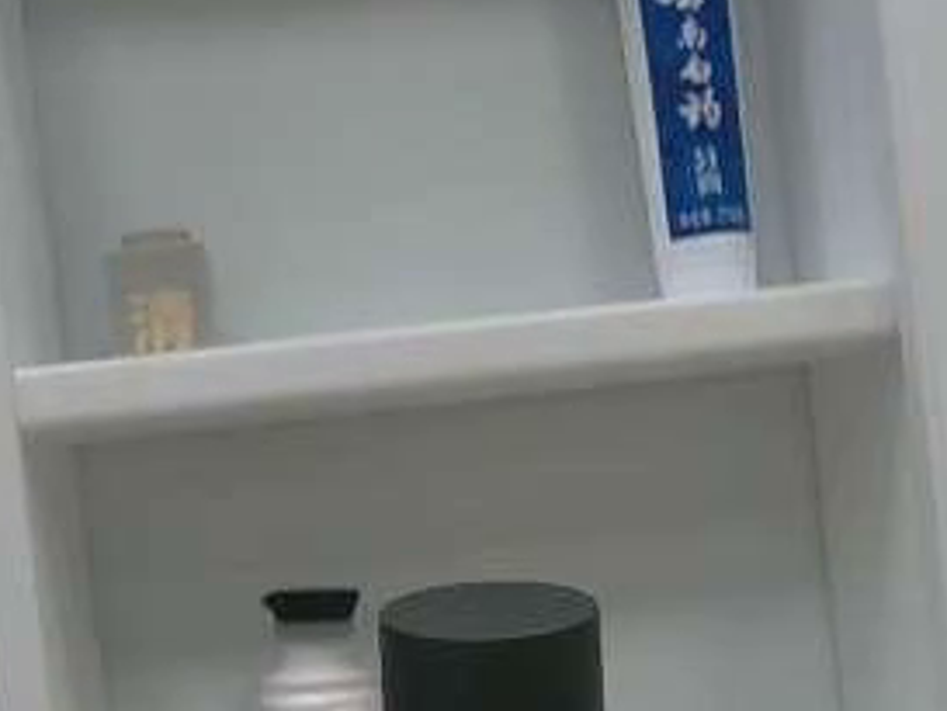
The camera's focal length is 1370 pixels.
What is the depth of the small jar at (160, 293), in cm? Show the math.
Actual size: about 2.8 cm
Endpoints: (116, 293), (206, 293)
Size in the image = 206 - 116 = 90 px
Depth = focal length * actual size / size in the image = 1370 * 2.8 / 90 = 42.6 cm
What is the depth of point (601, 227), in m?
0.50
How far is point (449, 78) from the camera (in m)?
0.49
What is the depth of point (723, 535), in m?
0.51
